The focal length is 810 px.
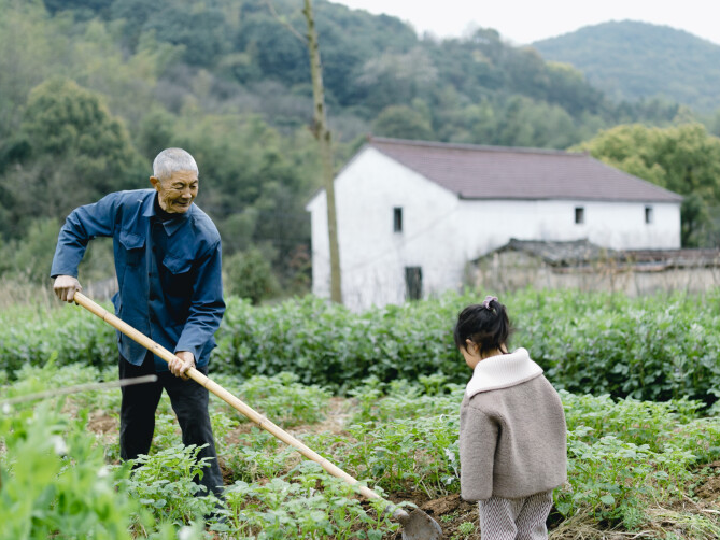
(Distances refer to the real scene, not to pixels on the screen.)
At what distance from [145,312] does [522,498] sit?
1920 mm

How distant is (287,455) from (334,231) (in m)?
11.3

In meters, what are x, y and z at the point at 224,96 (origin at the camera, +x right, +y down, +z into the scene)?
(-7.79, -10.02, 47.80)

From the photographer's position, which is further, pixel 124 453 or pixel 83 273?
pixel 83 273

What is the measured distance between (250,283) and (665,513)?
2228 centimetres

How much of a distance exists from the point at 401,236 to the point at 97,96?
49.3ft

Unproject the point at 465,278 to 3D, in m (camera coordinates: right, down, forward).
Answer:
(3.22, 0.25, 24.70)

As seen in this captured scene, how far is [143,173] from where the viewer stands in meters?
33.6

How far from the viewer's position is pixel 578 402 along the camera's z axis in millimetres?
4397

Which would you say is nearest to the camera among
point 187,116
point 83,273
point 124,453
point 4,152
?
point 124,453

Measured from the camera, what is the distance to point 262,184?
38.7 metres

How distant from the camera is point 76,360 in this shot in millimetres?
8844

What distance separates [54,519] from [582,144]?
4530 centimetres

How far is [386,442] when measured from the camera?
3.79m

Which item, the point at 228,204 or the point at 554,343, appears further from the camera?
the point at 228,204

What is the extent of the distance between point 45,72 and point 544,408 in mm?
39944

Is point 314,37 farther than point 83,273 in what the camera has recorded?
No

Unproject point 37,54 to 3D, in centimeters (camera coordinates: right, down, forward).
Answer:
(-1503, -1006, 3925)

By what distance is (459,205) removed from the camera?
2553 centimetres

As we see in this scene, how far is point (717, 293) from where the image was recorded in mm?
7449

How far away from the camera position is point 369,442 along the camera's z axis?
4.03m

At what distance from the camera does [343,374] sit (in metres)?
7.14

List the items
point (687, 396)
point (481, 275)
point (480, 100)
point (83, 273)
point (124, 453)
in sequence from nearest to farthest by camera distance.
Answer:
point (124, 453) → point (687, 396) → point (481, 275) → point (83, 273) → point (480, 100)
